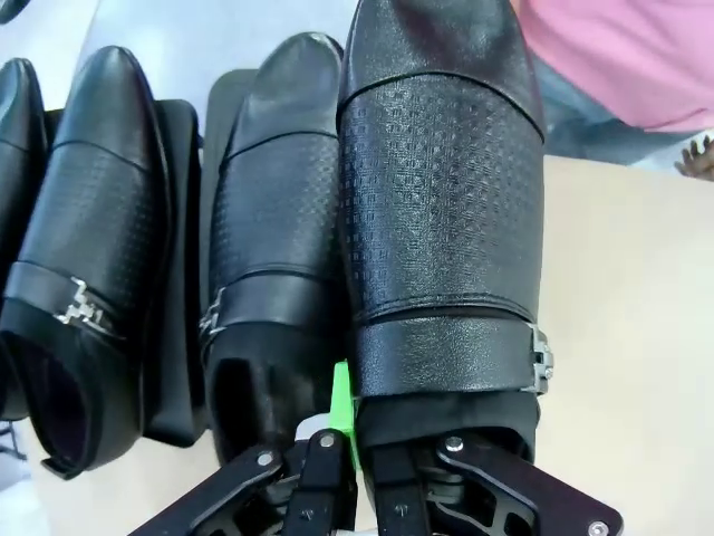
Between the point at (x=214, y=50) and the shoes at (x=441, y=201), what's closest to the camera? The shoes at (x=441, y=201).
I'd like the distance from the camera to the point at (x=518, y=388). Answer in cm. About 10.5cm.
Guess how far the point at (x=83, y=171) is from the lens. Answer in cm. About 18.8cm.
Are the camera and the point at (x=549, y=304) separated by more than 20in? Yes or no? No.
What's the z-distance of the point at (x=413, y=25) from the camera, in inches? About 4.6in.
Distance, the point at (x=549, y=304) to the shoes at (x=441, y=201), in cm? About 27.4cm.
